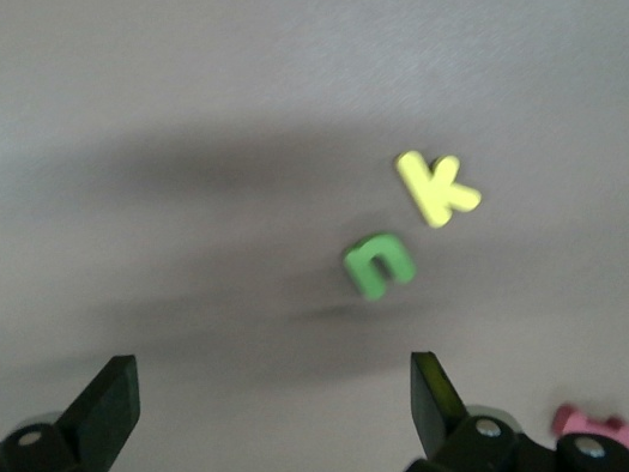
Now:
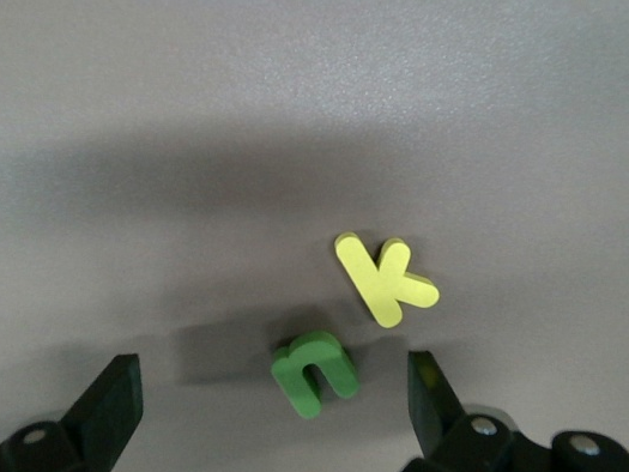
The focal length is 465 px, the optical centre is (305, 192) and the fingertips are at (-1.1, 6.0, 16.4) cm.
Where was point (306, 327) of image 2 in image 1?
[372, 227]
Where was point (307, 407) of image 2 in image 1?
[374, 289]
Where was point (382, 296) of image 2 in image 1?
[434, 201]
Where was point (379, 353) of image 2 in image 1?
[430, 248]
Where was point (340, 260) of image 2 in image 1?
[401, 173]
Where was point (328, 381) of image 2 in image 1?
[392, 267]
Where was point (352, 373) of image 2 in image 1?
[410, 261]
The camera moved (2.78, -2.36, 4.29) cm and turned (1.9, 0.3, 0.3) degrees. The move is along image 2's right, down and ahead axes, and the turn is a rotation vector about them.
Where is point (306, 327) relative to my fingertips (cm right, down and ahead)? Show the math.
In image 1: (372, 227)
Lens distortion: small
Corrected for the turn = (372, 227) rotated by (-1.9, -0.3, -0.3) degrees = (370, 242)
Disparity in y = 242 - 327 = -85 px
Pixels from centre = 242 - 192 = 50 px
Depth = (focal length · move down - pixels from centre · move ahead) / disparity = (465 · (-2.36) - 50 · 4.29) / (-85) = (-1097.4 - 214.5) / (-85) = -1311.9 / (-85) = 15.4 cm
Right of the camera = (x - centre x) · depth / focal length = (306 - 305) · 15.4 / 465 = 0.0 cm
Down from the camera = (y - centre y) · depth / focal length = (327 - 192) · 15.4 / 465 = 4.5 cm
From the fingertips = (right, down, depth) - fingertips = (0.0, 4.5, 15.4) - (-1.1, 6.0, 16.4) = (1.1, -1.5, -1.0) cm
Between the fingers? maybe
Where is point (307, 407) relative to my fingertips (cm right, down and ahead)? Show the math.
In image 1: (374, 289)
Lens distortion: small
Corrected for the turn = (374, 289) rotated by (-1.9, -0.3, -0.3) degrees = (373, 305)
Disparity in y = 305 - 407 = -102 px
Pixels from centre = 305 - 192 = 113 px
Depth = (focal length · move down - pixels from centre · move ahead) / disparity = (465 · (-2.36) - 113 · 4.29) / (-102) = (-1097.4 - 484.77) / (-102) = -1582.17 / (-102) = 15.5 cm
Right of the camera = (x - centre x) · depth / focal length = (307 - 305) · 15.5 / 465 = 0.1 cm
Down from the camera = (y - centre y) · depth / focal length = (407 - 192) · 15.5 / 465 = 7.2 cm
From the fingertips = (right, down, depth) - fingertips = (0.1, 7.2, 15.5) - (-1.1, 6.0, 16.4) = (1.2, 1.2, -0.9) cm
Between the fingers? maybe
